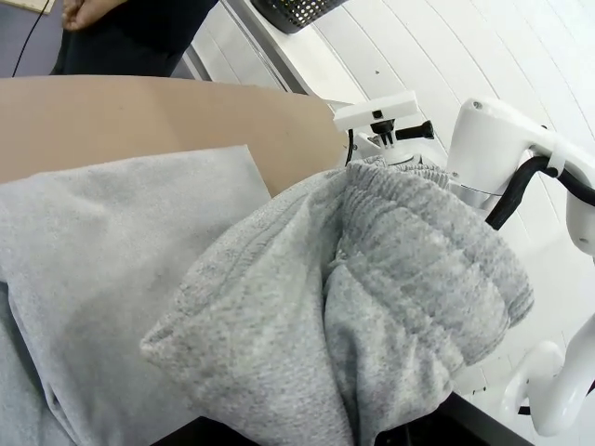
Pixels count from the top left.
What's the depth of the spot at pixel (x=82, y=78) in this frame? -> 25 cm
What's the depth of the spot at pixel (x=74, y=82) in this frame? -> 24 cm
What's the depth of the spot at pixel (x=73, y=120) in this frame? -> 23 cm
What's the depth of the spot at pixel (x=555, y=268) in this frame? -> 150 cm
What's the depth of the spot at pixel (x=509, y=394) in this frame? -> 57 cm
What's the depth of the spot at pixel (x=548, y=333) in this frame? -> 158 cm
